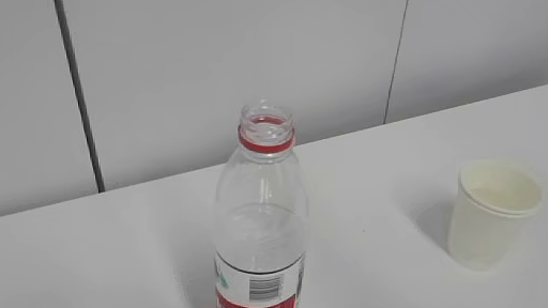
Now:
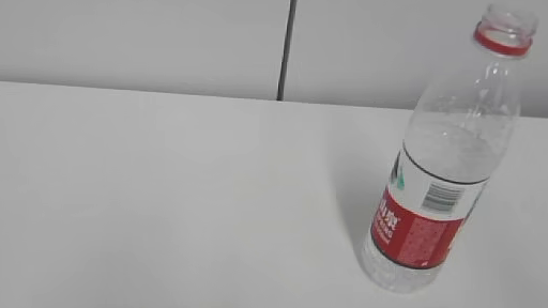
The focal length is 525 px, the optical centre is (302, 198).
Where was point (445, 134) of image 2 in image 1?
[246, 233]
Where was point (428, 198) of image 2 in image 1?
[253, 292]
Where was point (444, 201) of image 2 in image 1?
[269, 290]
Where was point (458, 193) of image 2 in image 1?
[279, 279]
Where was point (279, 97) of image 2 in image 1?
[100, 187]
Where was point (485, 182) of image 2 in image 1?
[301, 259]
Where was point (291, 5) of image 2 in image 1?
[78, 96]
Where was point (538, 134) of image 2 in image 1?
[362, 147]
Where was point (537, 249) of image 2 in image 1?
[383, 273]
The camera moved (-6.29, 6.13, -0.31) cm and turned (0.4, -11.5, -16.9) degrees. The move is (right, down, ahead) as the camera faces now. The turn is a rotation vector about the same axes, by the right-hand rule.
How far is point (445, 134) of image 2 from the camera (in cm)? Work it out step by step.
Same point in image 1: (246, 233)
Lens distortion: small
Without the rotation = (246, 233) rotated by (-0.4, 11.5, 16.9) degrees = (342, 234)
Parallax in x = 342 − 445 = -103 px
Pixels from centre = 342 − 302 = 40 px
Depth = (focal length × move right − pixels from centre × move ahead) ÷ parallax = (525 × (-6.29) − 40 × (-0.31)) ÷ (-103) = (-3302.25 − (-12.4)) ÷ (-103) = -3289.85 ÷ (-103) = 31.9 cm
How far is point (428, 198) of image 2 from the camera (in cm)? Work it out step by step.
Same point in image 1: (253, 292)
Lens distortion: small
Without the rotation = (253, 292) rotated by (-0.4, 11.5, 16.9) degrees = (331, 293)
Parallax in x = 331 − 428 = -97 px
Pixels from centre = 331 − 302 = 29 px
Depth = (focal length × move right − pixels from centre × move ahead) ÷ parallax = (525 × (-6.29) − 29 × (-0.31)) ÷ (-97) = (-3302.25 − (-8.99)) ÷ (-97) = -3293.26 ÷ (-97) = 34.0 cm
